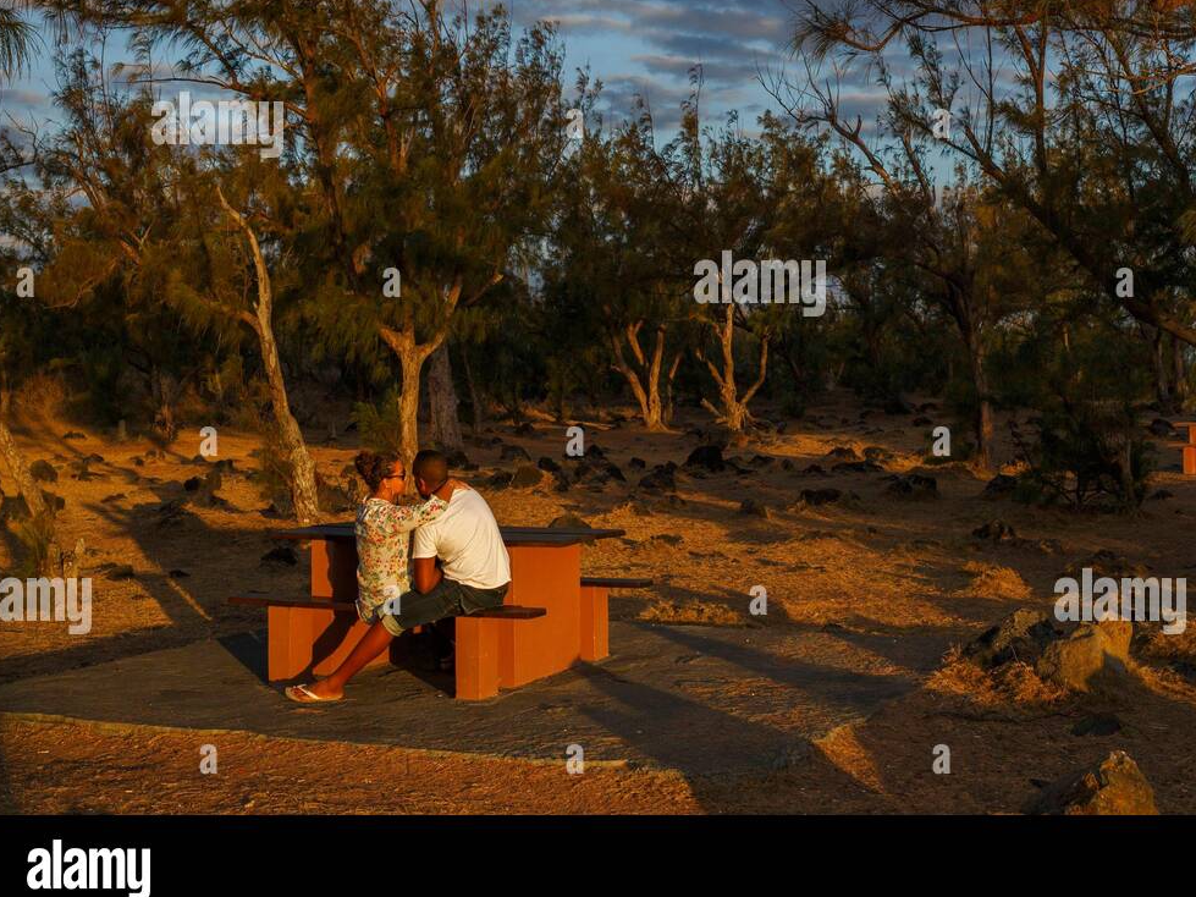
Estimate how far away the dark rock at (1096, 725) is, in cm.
639.5
